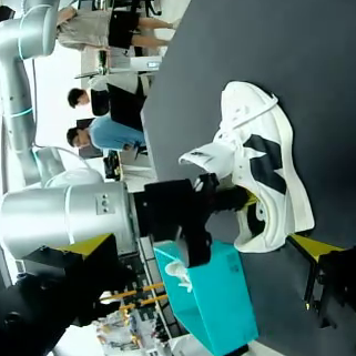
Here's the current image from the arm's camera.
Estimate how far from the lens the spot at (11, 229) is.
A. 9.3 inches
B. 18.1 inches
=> A
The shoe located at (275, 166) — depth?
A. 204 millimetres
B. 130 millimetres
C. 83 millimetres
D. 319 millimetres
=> D
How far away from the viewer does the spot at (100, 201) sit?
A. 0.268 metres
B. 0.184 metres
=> A
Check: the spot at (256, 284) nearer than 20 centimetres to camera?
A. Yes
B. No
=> B
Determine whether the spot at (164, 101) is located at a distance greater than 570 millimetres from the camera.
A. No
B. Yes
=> B
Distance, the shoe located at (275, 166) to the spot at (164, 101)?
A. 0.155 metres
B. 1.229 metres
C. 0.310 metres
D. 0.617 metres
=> D
